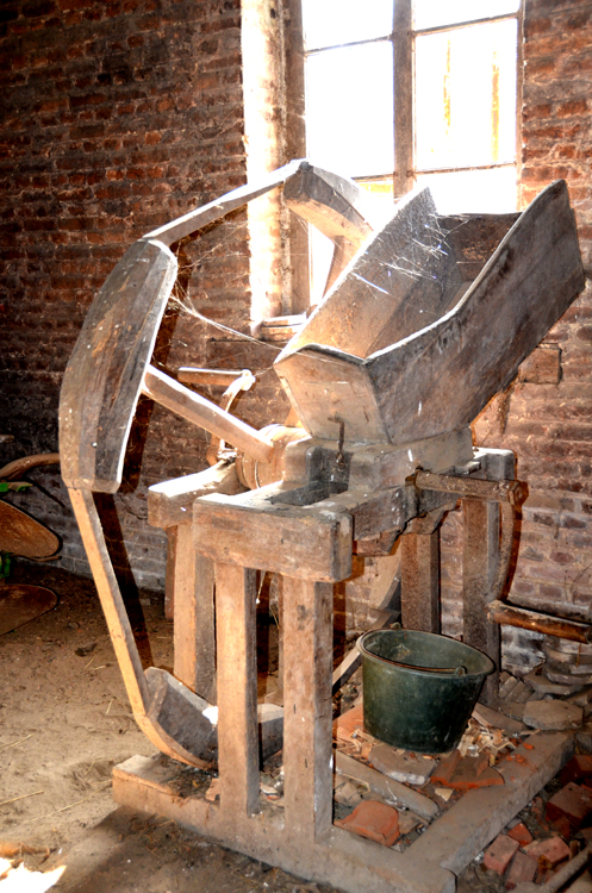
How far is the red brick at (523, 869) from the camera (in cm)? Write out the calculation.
Endpoints: (525, 854), (509, 889)
True size ≈ 12.5 cm
Size in pixels = √((525 − 509)² + (889 − 854)²) = 38 px
Focal length ≈ 770 px
Depth = focal length × true size ÷ size in pixels = 770 × 12.5 ÷ 38 = 253.3 cm
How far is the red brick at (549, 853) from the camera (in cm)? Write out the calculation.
Endpoints: (529, 856), (562, 839)
True size ≈ 12.4 cm
Size in pixels = √((562 − 529)² + (856 − 839)²) = 37 px
Depth = focal length × true size ÷ size in pixels = 770 × 12.4 ÷ 37 = 258.1 cm
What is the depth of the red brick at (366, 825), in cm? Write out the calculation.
Endpoints: (335, 821), (393, 844)
True size ≈ 20.6 cm
Size in pixels = √((393 − 335)² + (844 − 821)²) = 62 px
Depth = focal length × true size ÷ size in pixels = 770 × 20.6 ÷ 62 = 255.8 cm
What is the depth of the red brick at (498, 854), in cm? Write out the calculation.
Endpoints: (509, 836), (489, 869)
True size ≈ 12.7 cm
Size in pixels = √((509 − 489)² + (869 − 836)²) = 39 px
Depth = focal length × true size ÷ size in pixels = 770 × 12.7 ÷ 39 = 250.7 cm
